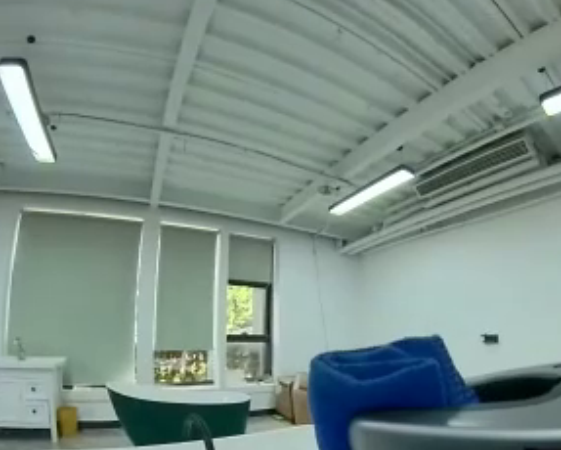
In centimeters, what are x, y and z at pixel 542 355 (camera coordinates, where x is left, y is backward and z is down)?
(-260.1, -209.0, 111.0)

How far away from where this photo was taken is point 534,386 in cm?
9.8

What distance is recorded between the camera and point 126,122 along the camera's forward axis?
236.1cm

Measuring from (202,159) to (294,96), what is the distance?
126.8 cm

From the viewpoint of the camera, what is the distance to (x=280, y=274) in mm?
4278

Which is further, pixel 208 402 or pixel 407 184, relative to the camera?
pixel 407 184

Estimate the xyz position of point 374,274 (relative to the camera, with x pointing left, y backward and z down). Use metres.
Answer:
(-1.485, -4.521, 0.749)

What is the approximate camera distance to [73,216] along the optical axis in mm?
3401

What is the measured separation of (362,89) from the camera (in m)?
2.289

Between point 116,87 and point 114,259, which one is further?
point 114,259

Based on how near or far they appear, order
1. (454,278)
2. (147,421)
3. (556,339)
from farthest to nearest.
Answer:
1. (454,278)
2. (556,339)
3. (147,421)

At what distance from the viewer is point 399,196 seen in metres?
3.707

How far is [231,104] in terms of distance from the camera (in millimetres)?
2508

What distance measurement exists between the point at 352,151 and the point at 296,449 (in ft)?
8.820

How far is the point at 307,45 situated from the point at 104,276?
323.2cm

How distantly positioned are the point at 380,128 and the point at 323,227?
7.086ft

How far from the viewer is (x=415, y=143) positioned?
2.799 meters

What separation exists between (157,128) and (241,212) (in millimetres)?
1841

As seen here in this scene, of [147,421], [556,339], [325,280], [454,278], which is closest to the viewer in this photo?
[147,421]

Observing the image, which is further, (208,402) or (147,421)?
(208,402)

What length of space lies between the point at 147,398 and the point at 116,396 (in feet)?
0.887

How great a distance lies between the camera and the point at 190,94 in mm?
2387

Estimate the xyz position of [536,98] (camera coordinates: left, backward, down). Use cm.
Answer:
(-200.1, -197.3, -117.8)
